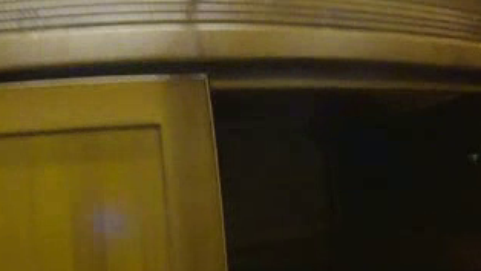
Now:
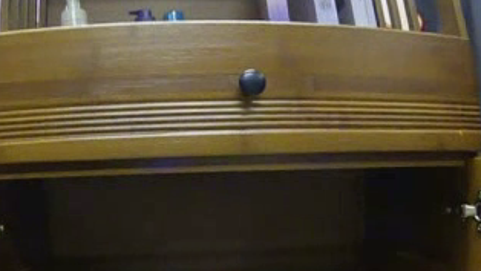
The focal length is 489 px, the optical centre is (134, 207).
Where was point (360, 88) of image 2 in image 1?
out of view
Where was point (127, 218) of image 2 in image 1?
hidden
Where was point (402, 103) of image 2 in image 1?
[406, 6]
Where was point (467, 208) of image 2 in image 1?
out of view
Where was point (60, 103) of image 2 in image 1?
out of view
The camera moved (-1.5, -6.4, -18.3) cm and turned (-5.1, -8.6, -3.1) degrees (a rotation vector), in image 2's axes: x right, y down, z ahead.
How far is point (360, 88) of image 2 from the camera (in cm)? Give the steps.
Match in image 1: out of view, so can't triangulate
Estimated depth: about 43.1 cm
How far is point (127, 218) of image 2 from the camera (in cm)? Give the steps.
Match in image 1: hidden, so can't triangulate
Estimated depth: about 79.5 cm
